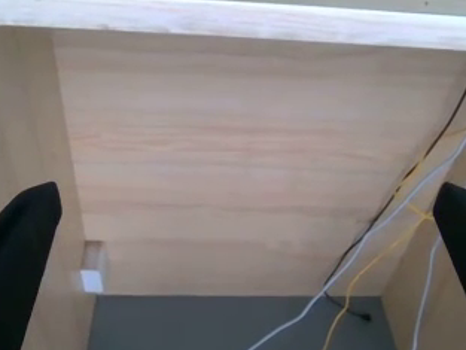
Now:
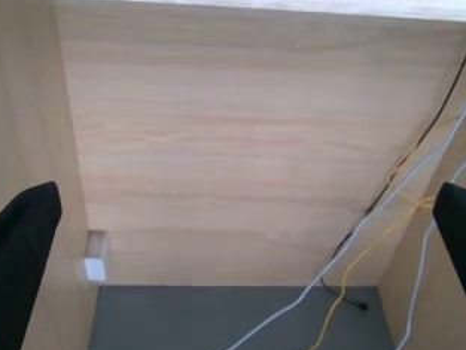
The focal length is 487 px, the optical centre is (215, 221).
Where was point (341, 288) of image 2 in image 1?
[345, 299]
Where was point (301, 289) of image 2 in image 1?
[306, 301]
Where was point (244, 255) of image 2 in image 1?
[246, 265]
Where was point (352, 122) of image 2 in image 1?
[358, 132]
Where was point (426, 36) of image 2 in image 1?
hidden
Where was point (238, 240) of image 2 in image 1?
[240, 251]
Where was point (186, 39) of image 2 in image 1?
[186, 47]
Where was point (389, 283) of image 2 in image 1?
[393, 294]
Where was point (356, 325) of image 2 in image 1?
[360, 337]
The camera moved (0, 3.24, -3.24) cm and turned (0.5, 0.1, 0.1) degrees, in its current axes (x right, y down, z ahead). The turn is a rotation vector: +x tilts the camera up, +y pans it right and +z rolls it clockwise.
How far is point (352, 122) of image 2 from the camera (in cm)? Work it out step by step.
In image 1: (358, 132)
Lens distortion: small
Corrected for the turn = (358, 132) rotated by (-0.5, -0.1, -0.1) degrees = (357, 136)
Shift in y = 136 - 122 = 14 px
Pixels from centre = 136 - 221 = -85 px
Depth = (focal length * move down - pixels from centre * move ahead) / shift = (487 * 3.24 - (-85) * (-3.24)) / 14 = (1577.88 - 275.4) / 14 = 1302.48 / 14 = 93.0 cm
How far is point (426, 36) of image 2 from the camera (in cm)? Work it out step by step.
In image 1: hidden, so can't triangulate
Depth ~ 80.5 cm
